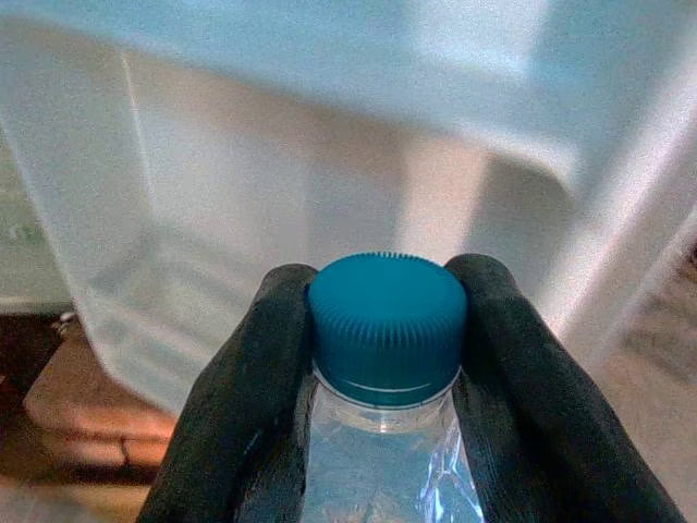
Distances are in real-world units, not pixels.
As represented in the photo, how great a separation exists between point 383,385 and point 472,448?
1.9cm

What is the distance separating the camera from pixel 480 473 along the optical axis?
0.232 ft

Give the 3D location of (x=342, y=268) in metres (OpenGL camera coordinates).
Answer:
(-0.001, -0.002, -0.088)

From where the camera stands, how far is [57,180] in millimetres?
302

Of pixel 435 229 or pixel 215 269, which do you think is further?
pixel 215 269

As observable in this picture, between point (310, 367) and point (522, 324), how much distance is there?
3.6cm

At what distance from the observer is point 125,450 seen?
0.596 metres

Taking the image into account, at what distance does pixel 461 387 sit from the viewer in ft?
0.263

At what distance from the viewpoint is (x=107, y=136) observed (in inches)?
12.49

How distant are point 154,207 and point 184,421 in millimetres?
356

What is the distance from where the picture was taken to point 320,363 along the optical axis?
7.7 cm

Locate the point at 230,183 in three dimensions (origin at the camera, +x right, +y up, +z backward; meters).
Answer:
(-0.091, 0.056, -0.340)

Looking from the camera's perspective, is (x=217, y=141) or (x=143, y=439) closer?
(x=217, y=141)

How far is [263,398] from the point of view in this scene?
60 mm

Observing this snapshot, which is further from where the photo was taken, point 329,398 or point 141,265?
point 141,265

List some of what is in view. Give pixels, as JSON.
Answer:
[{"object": "water bottle", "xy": [388, 459]}]

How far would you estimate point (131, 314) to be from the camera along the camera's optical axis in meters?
0.375

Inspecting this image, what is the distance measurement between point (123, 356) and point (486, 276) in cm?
41.0
